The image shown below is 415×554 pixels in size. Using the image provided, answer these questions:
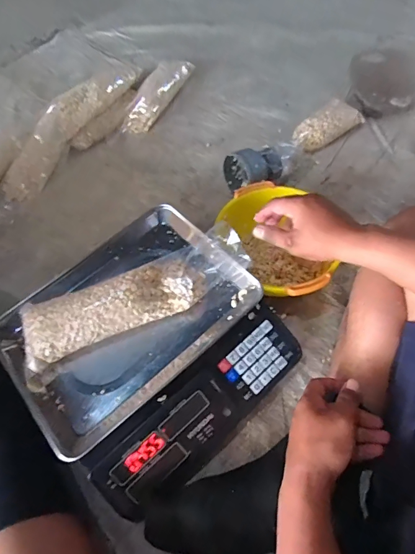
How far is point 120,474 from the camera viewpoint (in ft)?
1.550

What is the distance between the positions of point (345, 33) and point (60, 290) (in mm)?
1067

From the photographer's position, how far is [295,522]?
0.356m

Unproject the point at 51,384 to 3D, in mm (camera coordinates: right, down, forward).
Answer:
(-209, 144, 509)

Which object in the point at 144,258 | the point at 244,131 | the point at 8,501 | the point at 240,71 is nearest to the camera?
the point at 8,501

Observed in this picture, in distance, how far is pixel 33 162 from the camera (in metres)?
0.861

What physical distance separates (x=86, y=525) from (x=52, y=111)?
0.807 m

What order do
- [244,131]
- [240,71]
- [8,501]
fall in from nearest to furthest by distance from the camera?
[8,501]
[244,131]
[240,71]

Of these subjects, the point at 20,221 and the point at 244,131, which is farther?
the point at 244,131

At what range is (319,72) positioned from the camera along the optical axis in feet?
3.224

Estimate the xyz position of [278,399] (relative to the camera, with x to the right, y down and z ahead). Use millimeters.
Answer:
(108, 187, 572)

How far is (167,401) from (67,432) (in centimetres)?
12.6

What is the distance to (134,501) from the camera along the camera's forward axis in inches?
18.35

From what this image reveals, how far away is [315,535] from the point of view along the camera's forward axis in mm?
346

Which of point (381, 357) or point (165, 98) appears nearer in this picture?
point (381, 357)

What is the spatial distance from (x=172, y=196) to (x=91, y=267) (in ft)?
0.884

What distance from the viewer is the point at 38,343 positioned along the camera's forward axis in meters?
0.494

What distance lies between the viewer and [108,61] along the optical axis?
1.101 meters

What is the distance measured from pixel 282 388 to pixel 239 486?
15.4 centimetres

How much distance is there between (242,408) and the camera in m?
0.529

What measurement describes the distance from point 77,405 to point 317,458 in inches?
11.80

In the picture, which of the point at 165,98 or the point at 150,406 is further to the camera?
the point at 165,98

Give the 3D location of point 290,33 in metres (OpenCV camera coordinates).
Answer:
(0.244, -0.715, 1.098)
